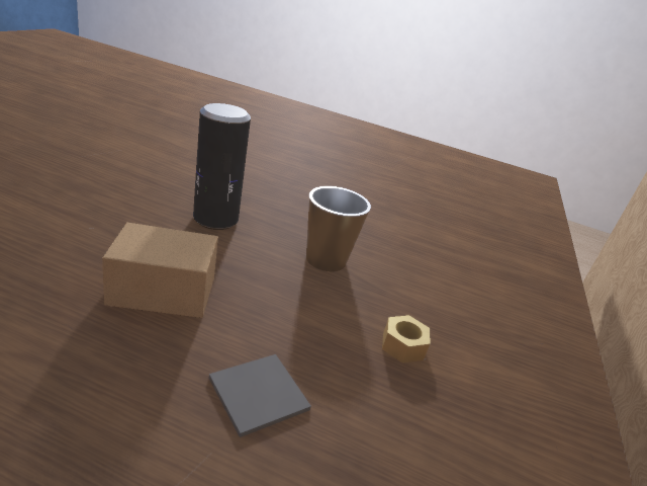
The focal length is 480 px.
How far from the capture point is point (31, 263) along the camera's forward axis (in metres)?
0.440

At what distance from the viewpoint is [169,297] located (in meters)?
0.409

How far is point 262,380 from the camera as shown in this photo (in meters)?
0.369

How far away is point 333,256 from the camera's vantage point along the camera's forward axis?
51.2 centimetres

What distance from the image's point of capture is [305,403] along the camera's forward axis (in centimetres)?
35.8

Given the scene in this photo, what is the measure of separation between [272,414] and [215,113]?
0.302m

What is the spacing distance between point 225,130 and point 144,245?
152 millimetres

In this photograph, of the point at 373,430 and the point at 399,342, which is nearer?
the point at 373,430

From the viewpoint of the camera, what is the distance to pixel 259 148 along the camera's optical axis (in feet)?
2.637

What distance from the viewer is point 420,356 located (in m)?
0.427

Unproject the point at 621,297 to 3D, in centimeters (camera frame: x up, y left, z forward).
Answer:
(-9.7, -53.4, 85.6)

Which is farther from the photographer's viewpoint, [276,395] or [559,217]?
[559,217]

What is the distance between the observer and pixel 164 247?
1.361 feet

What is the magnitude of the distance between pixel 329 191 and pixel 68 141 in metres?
0.409

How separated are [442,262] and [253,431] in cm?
34.2

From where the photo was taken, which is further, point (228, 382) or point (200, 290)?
point (200, 290)

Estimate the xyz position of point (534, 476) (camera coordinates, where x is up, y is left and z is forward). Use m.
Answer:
(-0.170, -0.154, 0.348)
